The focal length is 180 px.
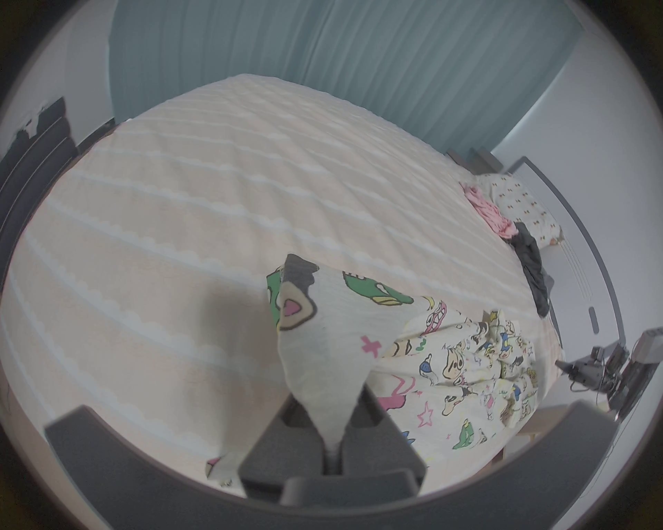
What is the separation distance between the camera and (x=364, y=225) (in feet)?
0.878

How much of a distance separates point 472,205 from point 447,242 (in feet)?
1.598

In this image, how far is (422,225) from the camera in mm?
341

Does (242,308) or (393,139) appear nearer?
(242,308)

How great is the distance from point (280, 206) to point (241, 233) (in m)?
0.067

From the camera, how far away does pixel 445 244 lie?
0.344 meters

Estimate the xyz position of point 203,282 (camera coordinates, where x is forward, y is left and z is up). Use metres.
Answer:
(0.148, 0.121, -0.017)

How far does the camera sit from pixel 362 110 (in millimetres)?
774

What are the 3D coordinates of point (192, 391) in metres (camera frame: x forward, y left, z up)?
(0.102, 0.111, -0.102)

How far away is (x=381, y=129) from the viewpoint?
66.3cm

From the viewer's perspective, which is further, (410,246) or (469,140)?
(469,140)

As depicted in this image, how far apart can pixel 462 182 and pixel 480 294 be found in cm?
73.8

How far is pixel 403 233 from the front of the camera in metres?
0.300

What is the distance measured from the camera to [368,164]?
1.259 feet

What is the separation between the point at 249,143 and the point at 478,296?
1.797 feet

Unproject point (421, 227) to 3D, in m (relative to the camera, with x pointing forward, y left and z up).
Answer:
(0.335, -0.183, 0.076)

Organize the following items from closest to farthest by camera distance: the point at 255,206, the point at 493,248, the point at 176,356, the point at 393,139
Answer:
the point at 176,356 → the point at 255,206 → the point at 493,248 → the point at 393,139

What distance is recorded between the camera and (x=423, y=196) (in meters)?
0.425

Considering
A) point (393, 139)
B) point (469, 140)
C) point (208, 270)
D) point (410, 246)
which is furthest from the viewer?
point (469, 140)

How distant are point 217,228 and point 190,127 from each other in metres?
0.307

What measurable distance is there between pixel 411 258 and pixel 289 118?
1.528 ft

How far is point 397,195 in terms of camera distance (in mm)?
363
